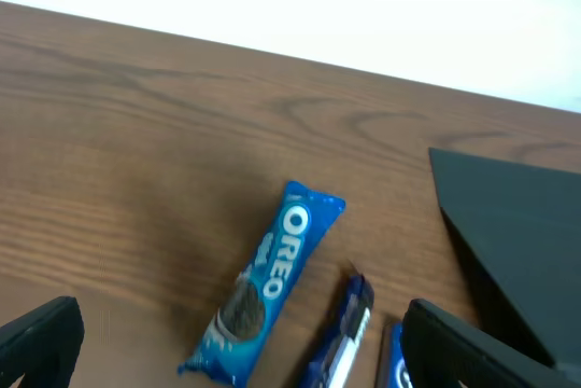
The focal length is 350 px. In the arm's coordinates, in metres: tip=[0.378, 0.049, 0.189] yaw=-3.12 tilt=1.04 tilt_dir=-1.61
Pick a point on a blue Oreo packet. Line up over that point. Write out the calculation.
Blue Oreo packet: at (226, 355)
Where the gripper would land: (209, 380)
Error right in the picture ≈ 0.010 m
Error up in the picture ≈ 0.015 m
Picture right, in the arm's axes = (cos(yaw), sin(yaw)) = (cos(-3.12), sin(-3.12)) = (-1.000, -0.022)
Picture up, in the arm's axes = (-sin(yaw), cos(yaw)) = (0.022, -1.000)
Move = error right × picture right + error up × picture up = 0.010 × (-1.000, -0.022) + 0.015 × (0.022, -1.000) = (-0.010, -0.015) m
New position = tip + move = (0.378, 0.049) + (-0.010, -0.015) = (0.368, 0.034) m
Length of the move = √((-0.010)² + (-0.015)²) = 0.018 m
Lined up before moving (within 0.02 m)? 0.018 < 0.02, so yes
